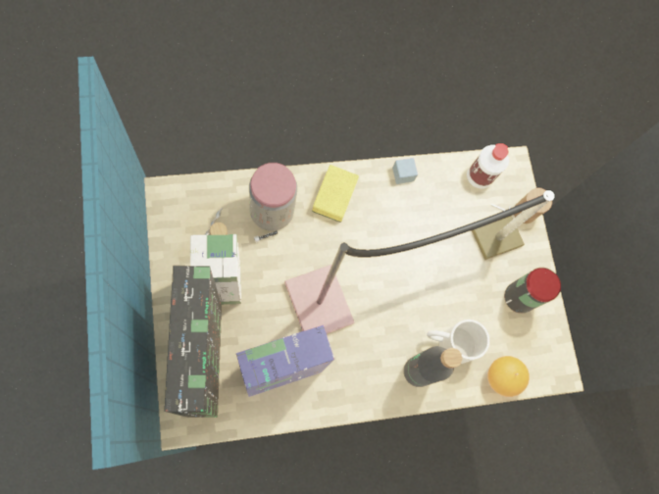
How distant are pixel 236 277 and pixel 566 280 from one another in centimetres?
117.7

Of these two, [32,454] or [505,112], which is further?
[505,112]

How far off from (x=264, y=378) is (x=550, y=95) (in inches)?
64.77

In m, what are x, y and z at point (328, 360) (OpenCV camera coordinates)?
(-0.002, 0.176, 1.009)

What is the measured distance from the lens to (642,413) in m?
1.93

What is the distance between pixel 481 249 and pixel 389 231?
18.9 cm

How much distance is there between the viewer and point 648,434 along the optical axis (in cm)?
190.9

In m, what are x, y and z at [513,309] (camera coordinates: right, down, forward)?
(0.363, 0.123, 1.279)

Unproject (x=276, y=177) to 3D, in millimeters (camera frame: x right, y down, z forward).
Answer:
(-96, -124, 1161)

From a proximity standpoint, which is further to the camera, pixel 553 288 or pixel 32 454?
pixel 32 454

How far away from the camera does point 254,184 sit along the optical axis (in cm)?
115.3

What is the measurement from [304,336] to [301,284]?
0.24 metres

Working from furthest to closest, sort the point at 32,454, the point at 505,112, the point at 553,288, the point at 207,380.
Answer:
the point at 505,112 → the point at 32,454 → the point at 553,288 → the point at 207,380

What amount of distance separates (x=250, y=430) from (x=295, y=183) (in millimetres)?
455

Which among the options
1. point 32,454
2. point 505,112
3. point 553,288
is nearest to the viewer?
point 553,288

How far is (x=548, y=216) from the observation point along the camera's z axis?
6.339 feet

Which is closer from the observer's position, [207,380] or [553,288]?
[207,380]

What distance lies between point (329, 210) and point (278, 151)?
2.664 feet

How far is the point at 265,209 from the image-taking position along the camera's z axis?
3.818ft

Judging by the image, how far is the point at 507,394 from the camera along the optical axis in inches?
47.03

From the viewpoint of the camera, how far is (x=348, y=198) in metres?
1.29

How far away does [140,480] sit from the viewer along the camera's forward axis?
5.684 ft

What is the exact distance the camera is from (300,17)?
7.169 feet
